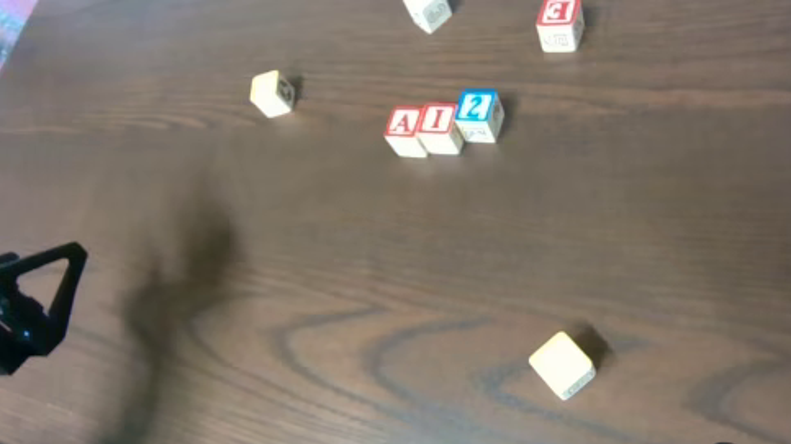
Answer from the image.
the block at (564, 367)_width = 3.6 cm
